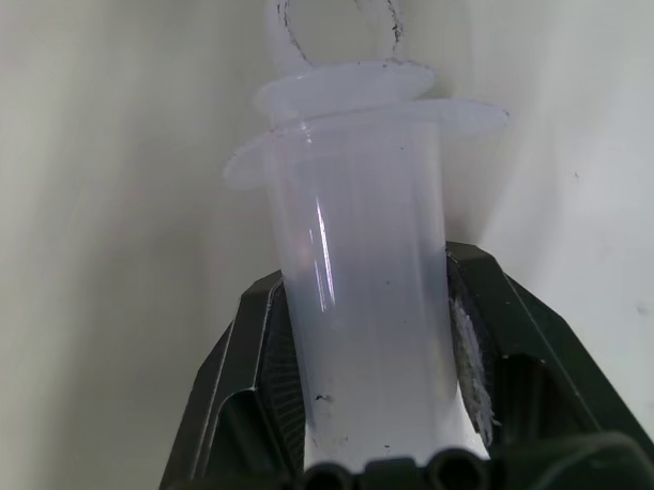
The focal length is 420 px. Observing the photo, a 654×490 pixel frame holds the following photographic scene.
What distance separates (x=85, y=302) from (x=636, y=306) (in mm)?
125

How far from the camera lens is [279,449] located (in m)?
0.066

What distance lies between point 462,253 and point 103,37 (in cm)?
9.2

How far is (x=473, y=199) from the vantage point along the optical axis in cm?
8.4

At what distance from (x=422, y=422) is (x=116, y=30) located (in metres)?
0.107

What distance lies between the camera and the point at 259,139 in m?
0.082

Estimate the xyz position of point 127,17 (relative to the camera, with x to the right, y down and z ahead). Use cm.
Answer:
(-4.5, -5.1, 9.4)

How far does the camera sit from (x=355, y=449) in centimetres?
8.2

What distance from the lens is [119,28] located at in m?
0.094

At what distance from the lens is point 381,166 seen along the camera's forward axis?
0.077 metres

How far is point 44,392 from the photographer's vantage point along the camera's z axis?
10.0 centimetres

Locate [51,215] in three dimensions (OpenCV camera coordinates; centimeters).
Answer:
(-6.5, -0.7, 9.9)

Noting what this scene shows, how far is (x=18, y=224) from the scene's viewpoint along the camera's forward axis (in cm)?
9.9

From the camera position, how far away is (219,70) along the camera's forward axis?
0.088m

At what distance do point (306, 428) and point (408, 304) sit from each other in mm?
31

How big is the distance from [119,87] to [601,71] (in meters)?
0.107

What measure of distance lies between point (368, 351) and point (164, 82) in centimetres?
7.2

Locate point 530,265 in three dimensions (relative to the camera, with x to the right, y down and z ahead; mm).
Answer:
(41, 4, 85)
